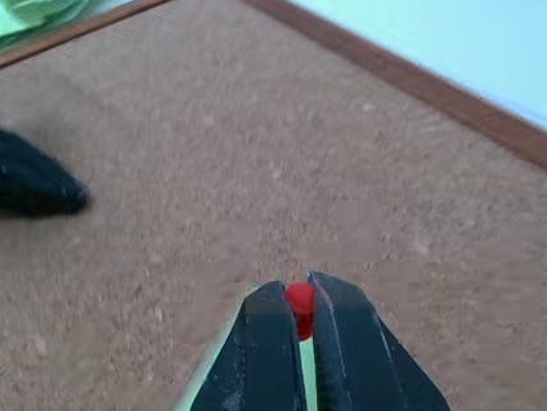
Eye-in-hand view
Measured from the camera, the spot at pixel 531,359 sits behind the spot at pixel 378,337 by 7 cm.
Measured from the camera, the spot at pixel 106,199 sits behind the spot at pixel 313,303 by 12 cm.
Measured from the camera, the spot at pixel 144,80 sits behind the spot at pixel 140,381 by 13 cm.
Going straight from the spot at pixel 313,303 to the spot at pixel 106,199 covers 14 cm.
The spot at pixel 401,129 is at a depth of 23 cm.
